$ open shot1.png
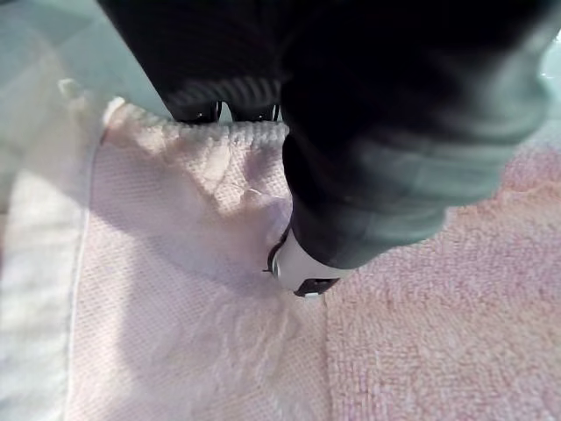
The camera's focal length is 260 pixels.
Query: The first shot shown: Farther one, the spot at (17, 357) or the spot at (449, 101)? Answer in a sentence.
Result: Between the spot at (17, 357) and the spot at (449, 101), the greater distance from the camera belongs to the spot at (17, 357).
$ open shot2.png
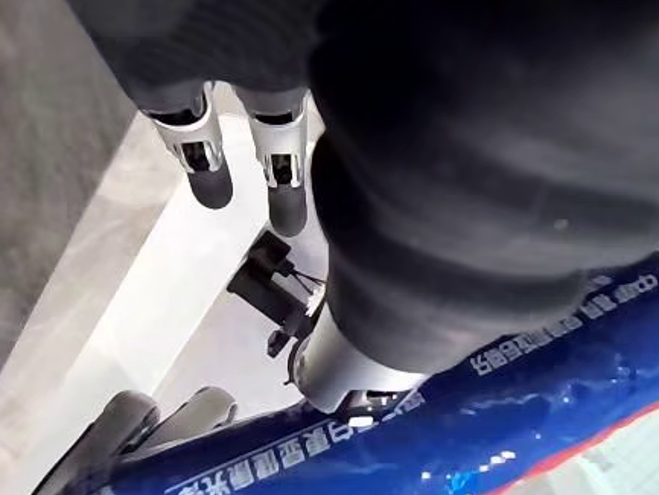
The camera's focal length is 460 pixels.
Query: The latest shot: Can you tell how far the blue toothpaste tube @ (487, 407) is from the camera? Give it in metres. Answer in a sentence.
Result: The blue toothpaste tube @ (487, 407) is at a depth of 0.090 meters.
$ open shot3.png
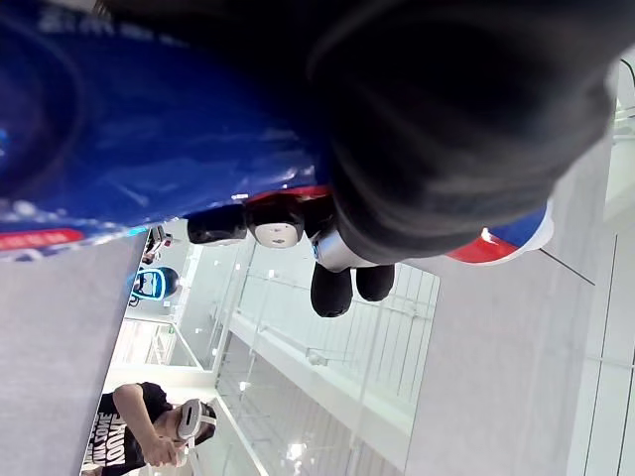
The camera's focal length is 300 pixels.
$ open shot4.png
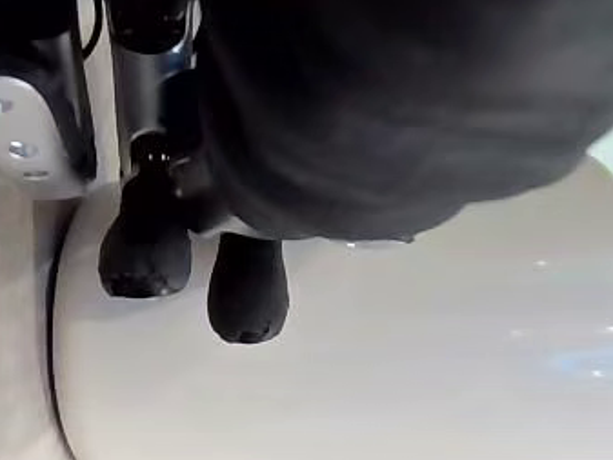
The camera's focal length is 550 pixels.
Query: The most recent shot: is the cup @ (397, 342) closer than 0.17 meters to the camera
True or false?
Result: True
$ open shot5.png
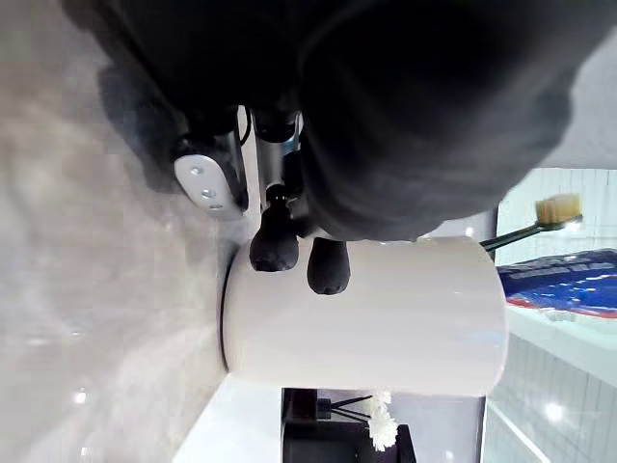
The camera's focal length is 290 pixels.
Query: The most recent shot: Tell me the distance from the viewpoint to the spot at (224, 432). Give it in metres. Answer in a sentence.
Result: The z-distance from the camera to the spot at (224, 432) is 0.173 meters.
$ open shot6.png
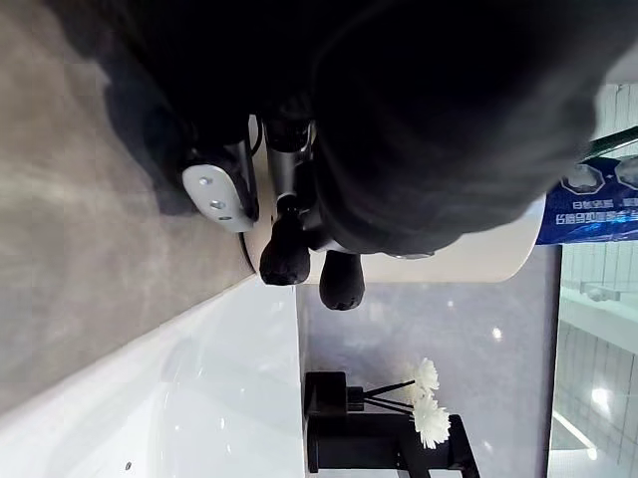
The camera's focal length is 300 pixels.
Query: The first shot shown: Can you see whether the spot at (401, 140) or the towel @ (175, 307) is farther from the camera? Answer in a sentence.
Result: For the spot at (401, 140) versus the towel @ (175, 307), the deeper object is the towel @ (175, 307).
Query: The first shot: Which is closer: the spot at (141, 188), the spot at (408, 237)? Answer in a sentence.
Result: Checking the spot at (141, 188) against the spot at (408, 237), the one with less depth is the spot at (408, 237).
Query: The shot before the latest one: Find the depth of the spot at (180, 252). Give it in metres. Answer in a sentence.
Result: In camera coordinates, the spot at (180, 252) has a depth of 0.091 meters.
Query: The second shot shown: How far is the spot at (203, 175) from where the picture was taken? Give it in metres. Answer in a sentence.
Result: Seen from the camera, the spot at (203, 175) lies at a depth of 0.168 meters.
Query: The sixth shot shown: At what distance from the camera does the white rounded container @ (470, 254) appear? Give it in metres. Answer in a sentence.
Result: The distance between the camera and the white rounded container @ (470, 254) comes out to 0.157 meters.
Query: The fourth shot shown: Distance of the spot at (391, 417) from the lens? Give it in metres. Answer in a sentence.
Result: The spot at (391, 417) has a depth from the camera of 0.128 meters.
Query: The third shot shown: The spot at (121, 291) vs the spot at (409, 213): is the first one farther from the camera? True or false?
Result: True
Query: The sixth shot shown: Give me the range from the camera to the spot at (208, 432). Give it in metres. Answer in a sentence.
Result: Looking through the camera, the spot at (208, 432) is about 0.226 meters away.
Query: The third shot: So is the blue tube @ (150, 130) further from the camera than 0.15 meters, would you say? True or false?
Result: False
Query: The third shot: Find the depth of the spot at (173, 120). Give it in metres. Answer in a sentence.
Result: The image puts the spot at (173, 120) at a depth of 0.066 meters.
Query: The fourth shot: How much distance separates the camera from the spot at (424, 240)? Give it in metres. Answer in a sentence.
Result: The spot at (424, 240) appears at a camera distance of 0.123 meters.
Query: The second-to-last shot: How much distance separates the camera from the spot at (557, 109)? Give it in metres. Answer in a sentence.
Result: From where the picture was taken, the spot at (557, 109) is about 0.051 meters away.
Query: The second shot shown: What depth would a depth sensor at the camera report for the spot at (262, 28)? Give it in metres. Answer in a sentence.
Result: From the look of it, the spot at (262, 28) is 0.086 meters from the camera.
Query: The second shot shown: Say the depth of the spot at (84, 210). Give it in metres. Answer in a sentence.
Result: The estimated depth of the spot at (84, 210) from the camera is 0.218 meters.
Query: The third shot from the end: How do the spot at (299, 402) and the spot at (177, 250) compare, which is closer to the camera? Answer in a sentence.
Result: Of the two, the spot at (299, 402) and the spot at (177, 250), the one nearest the camera is the spot at (177, 250).
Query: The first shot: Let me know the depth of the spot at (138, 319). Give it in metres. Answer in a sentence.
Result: In camera coordinates, the spot at (138, 319) has a depth of 0.112 meters.
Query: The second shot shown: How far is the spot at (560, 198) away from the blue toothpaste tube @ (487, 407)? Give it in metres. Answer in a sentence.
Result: As the crow flies, the spot at (560, 198) to the blue toothpaste tube @ (487, 407) is 0.051 meters.
